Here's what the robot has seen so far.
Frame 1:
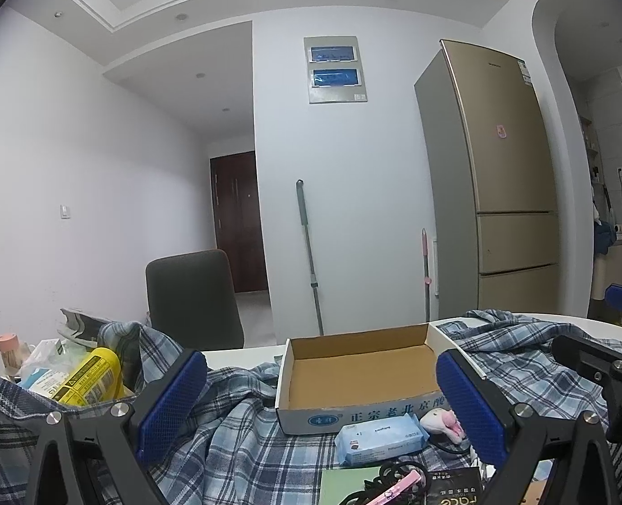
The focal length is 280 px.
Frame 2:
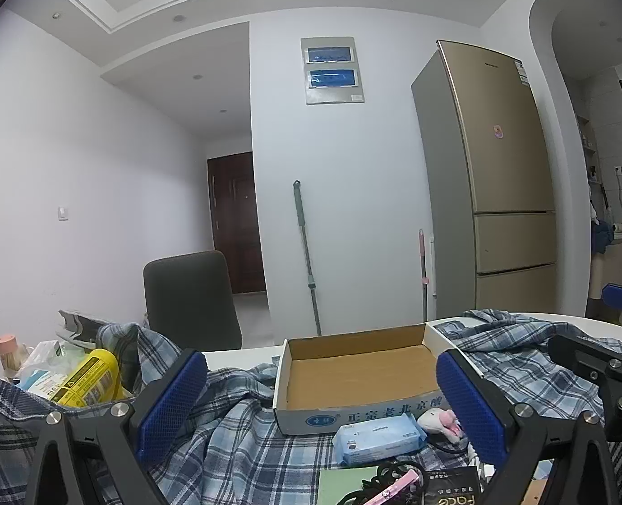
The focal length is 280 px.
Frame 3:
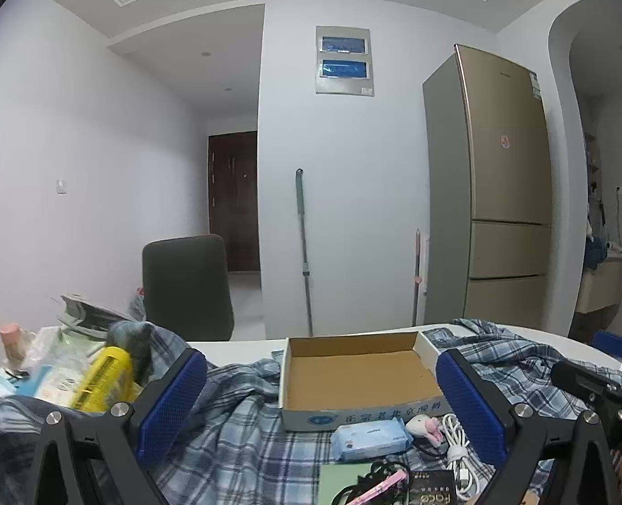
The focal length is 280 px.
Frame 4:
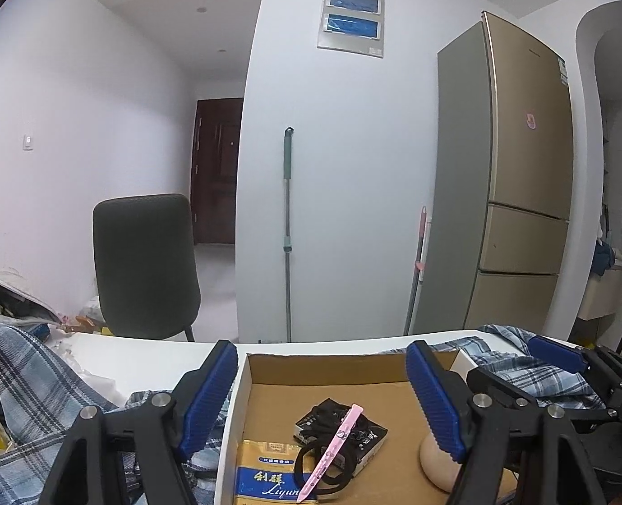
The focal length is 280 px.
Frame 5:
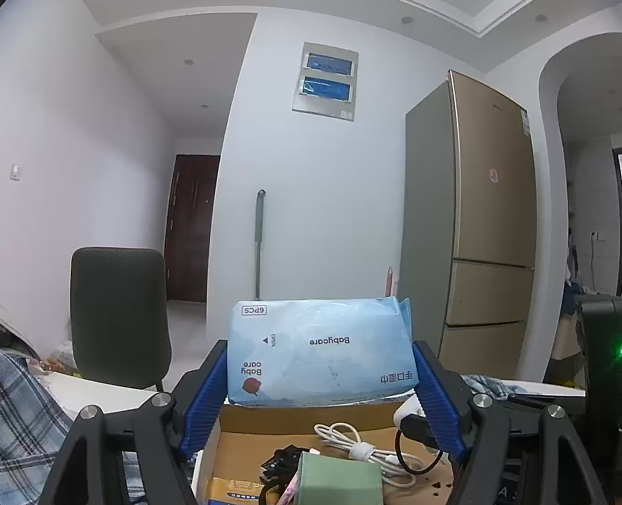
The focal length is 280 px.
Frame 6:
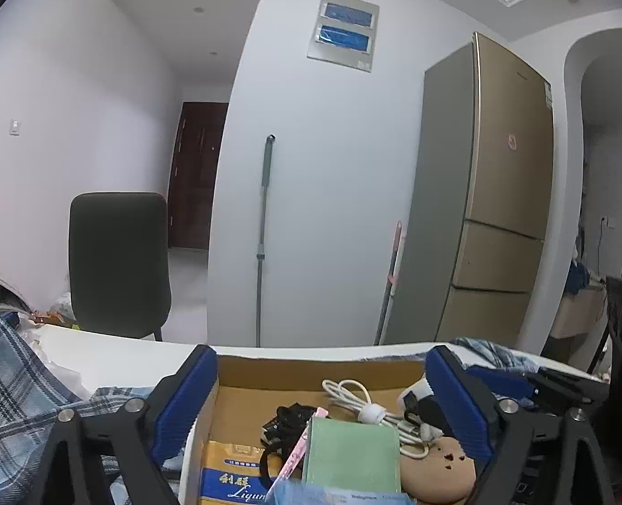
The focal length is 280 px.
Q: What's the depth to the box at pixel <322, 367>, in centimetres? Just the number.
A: 25.8
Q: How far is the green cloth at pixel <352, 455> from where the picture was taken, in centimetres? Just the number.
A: 15.1
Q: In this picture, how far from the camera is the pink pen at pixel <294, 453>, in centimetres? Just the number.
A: 14.8
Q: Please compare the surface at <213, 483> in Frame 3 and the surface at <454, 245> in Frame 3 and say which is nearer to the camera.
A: surface at <213, 483> in Frame 3
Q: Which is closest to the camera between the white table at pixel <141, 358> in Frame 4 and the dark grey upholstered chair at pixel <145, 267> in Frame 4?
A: white table
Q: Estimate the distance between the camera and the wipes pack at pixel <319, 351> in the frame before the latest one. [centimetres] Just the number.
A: 9.8
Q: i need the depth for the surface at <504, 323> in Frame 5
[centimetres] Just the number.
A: 96.3
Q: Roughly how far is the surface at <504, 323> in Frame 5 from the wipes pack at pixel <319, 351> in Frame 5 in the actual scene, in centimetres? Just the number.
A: 123.1
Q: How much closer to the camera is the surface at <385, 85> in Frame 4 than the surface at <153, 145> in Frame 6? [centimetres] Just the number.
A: 165.7
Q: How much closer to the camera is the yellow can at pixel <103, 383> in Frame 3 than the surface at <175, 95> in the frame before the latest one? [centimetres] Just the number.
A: 221.0
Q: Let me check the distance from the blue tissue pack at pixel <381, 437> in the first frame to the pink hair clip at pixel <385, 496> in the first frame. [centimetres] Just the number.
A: 7.3
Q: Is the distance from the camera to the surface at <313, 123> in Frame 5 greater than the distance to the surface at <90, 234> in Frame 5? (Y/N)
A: N.
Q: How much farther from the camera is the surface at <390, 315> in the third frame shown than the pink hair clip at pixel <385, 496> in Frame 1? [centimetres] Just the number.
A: 143.7
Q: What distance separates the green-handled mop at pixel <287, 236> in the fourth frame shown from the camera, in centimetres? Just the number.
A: 128.0
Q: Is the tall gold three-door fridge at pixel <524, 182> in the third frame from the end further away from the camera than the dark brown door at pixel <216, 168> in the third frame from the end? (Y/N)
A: N.
